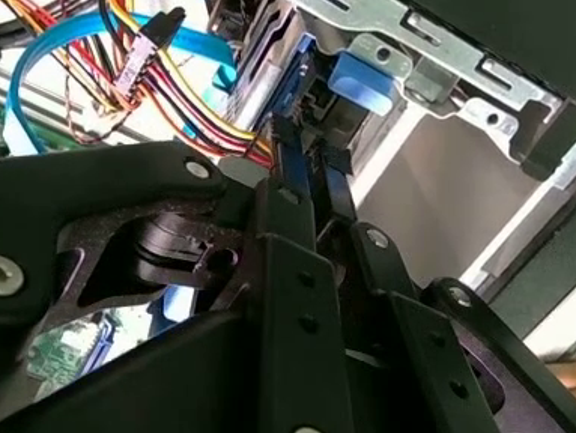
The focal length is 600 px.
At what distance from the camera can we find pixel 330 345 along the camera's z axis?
8.2cm

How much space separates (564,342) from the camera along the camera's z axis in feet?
1.413

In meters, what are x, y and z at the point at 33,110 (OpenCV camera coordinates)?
(-0.137, -0.057, 0.314)

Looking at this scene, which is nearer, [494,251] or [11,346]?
[11,346]

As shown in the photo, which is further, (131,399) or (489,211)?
(489,211)

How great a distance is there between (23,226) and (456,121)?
230 millimetres

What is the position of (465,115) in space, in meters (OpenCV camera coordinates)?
(0.049, -0.028, 0.165)

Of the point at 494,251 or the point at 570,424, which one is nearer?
the point at 570,424

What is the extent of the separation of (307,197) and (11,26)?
18.3cm

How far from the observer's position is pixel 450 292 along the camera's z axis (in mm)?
122

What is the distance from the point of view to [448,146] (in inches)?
10.59

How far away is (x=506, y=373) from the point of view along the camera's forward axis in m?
0.106

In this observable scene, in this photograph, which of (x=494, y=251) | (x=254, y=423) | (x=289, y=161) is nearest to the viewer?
(x=254, y=423)

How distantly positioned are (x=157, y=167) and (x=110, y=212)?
1.5 centimetres

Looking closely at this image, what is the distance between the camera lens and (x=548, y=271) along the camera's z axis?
17.3cm

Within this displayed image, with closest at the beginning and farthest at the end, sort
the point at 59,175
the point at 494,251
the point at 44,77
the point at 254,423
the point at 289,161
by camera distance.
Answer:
the point at 254,423
the point at 59,175
the point at 289,161
the point at 494,251
the point at 44,77

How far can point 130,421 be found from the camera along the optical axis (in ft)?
0.217

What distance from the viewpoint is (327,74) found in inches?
6.42

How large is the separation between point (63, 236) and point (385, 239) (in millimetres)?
69

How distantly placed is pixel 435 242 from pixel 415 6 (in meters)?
0.129

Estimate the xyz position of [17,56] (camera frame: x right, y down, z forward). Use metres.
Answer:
(-0.140, -0.083, 0.300)

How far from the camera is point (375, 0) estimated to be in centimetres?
13.7

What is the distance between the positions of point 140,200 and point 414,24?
0.083 m
